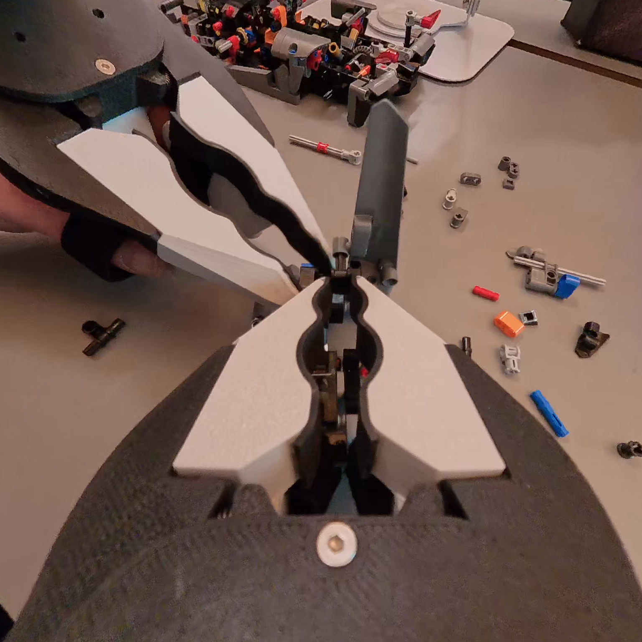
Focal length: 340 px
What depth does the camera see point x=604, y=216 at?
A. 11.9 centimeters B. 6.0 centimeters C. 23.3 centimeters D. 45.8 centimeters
C
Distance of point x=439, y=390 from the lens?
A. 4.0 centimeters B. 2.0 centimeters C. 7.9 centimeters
C
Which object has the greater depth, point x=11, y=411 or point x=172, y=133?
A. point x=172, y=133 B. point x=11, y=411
B
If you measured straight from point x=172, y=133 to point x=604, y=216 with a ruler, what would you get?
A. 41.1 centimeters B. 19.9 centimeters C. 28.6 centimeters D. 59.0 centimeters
C
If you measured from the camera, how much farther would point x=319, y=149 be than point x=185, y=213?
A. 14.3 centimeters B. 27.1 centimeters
A
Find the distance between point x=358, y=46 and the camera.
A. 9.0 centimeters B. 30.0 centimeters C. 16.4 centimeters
B
